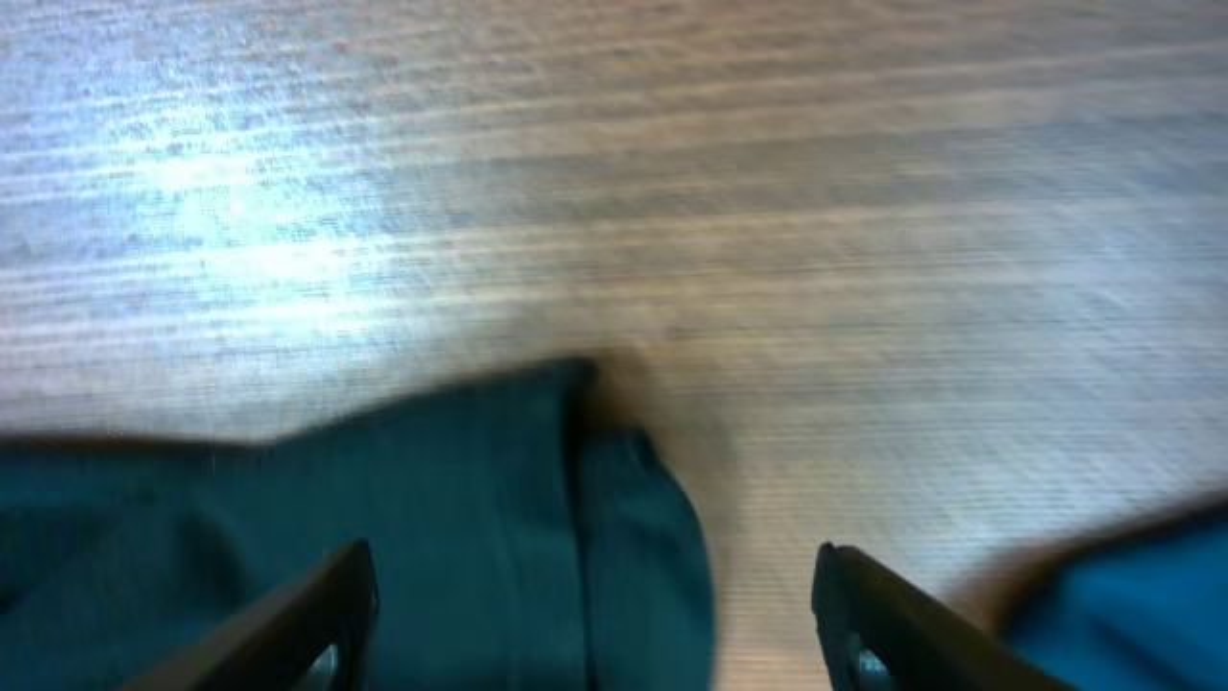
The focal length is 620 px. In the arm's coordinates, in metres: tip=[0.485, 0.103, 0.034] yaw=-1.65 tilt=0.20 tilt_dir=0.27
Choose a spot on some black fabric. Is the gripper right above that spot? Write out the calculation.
Black fabric: at (526, 521)
Going straight down, the gripper lands at: (621, 462)
Offset right in the picture ≈ -0.021 m
Offset up in the picture ≈ -0.015 m
Picture right, in the arm's axes = (cos(yaw), sin(yaw)) = (cos(-1.65), sin(-1.65)) = (-0.079, -0.997)
Picture up, in the arm's axes = (-sin(yaw), cos(yaw)) = (0.997, -0.079)
Move = offset right × picture right + offset up × picture up = -0.021 × (-0.079, -0.997) + (-0.015) × (0.997, -0.079) = (-0.013, 0.022) m
Goal = tip + move = (0.485, 0.103) + (-0.013, 0.022) = (0.472, 0.125) m
Length of the move = √((-0.013)² + 0.022²) = 0.026 m
Lined up (within 0.02 m)? 0.026 ≥ 0.02, so no
